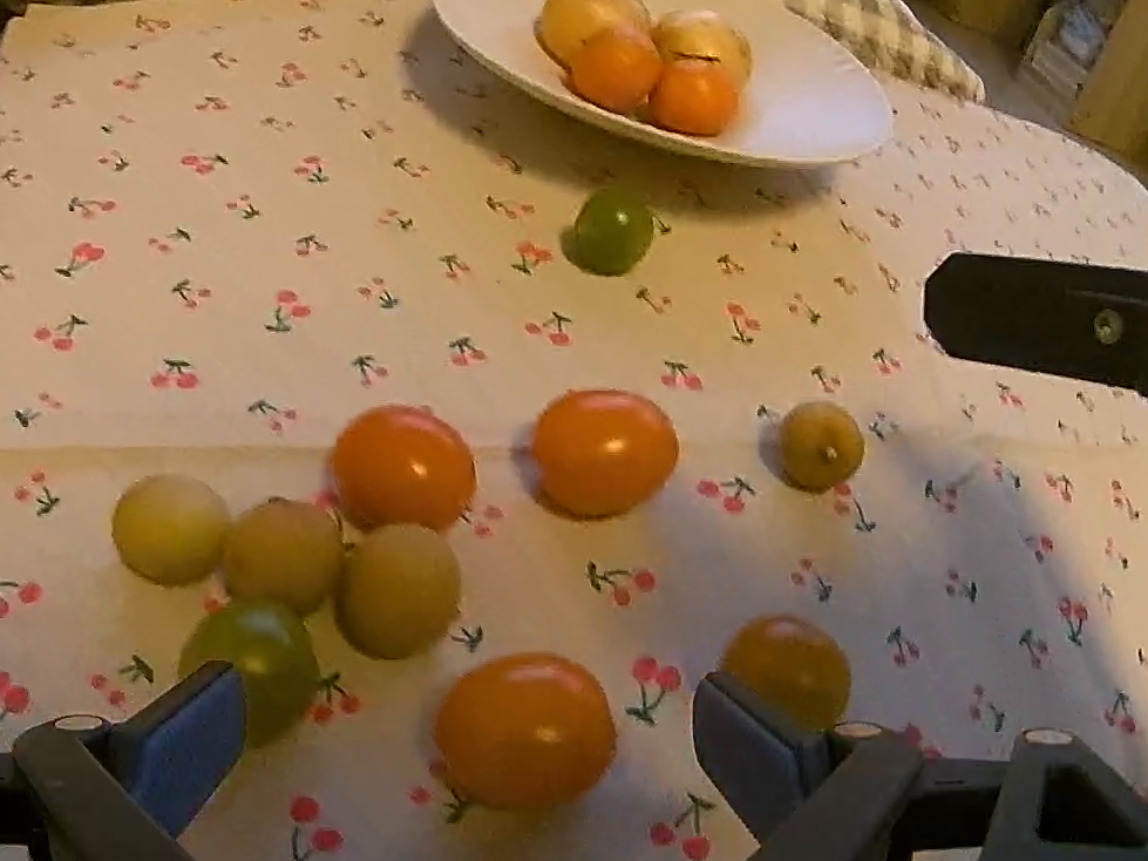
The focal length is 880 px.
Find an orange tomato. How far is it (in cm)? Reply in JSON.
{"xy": [525, 729], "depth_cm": 16.5}
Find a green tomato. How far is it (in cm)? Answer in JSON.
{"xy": [258, 638], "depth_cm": 17.2}
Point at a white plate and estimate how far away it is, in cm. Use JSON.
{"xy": [812, 103], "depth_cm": 36.0}
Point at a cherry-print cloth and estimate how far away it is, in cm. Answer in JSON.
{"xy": [192, 230], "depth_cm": 28.0}
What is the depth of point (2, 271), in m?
0.258
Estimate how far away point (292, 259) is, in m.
0.277
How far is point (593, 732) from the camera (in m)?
0.168
